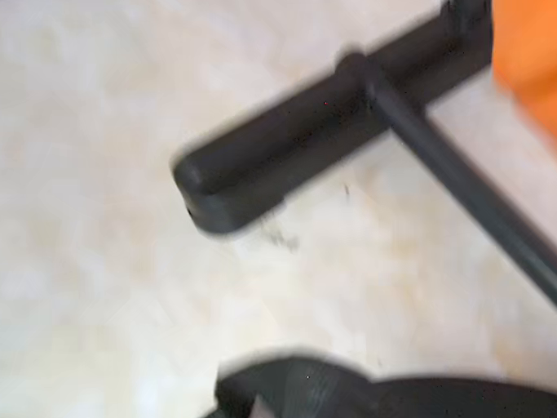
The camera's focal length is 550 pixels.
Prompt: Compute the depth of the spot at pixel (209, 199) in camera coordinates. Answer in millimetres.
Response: Close to 296 millimetres.

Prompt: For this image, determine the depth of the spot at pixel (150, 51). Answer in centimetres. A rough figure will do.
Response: Approximately 40 centimetres.

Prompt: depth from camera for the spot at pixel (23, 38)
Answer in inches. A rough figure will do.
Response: Looks like 17 inches.

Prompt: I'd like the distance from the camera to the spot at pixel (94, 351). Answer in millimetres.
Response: Somewhere near 295 millimetres.

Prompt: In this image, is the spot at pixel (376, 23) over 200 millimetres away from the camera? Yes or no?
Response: yes

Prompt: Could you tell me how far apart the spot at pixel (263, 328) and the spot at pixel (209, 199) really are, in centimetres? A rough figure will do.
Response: approx 7 centimetres

